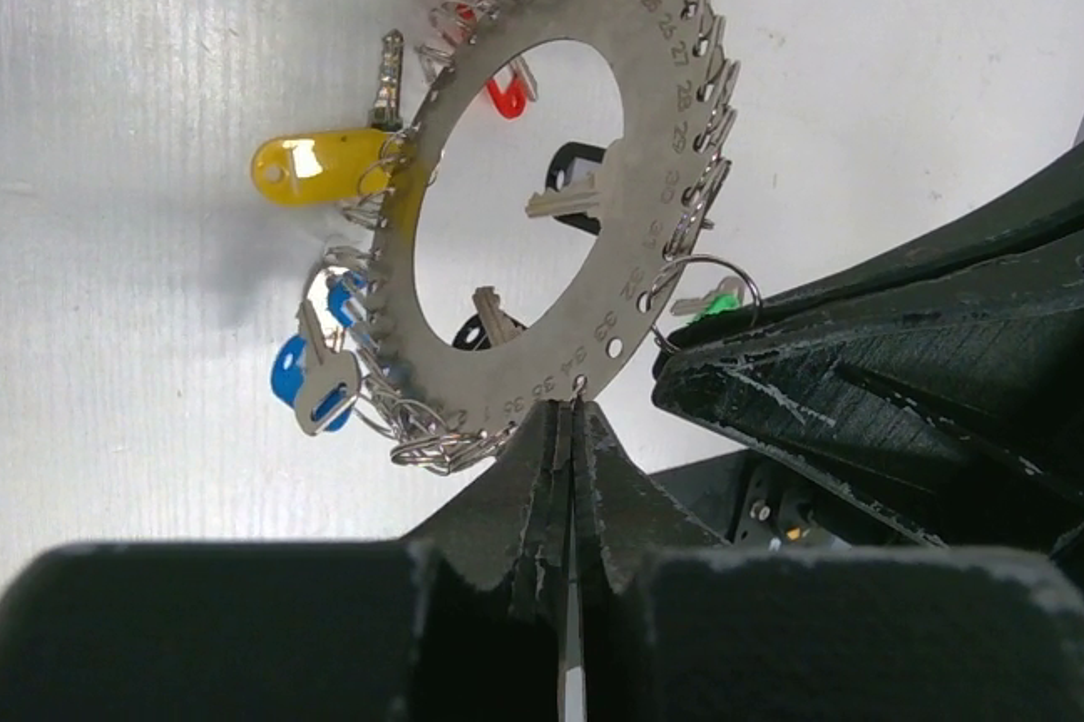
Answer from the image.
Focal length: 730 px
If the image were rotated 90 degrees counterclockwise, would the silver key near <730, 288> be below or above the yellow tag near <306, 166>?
Above

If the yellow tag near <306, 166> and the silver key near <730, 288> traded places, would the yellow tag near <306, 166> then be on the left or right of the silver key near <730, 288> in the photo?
Right

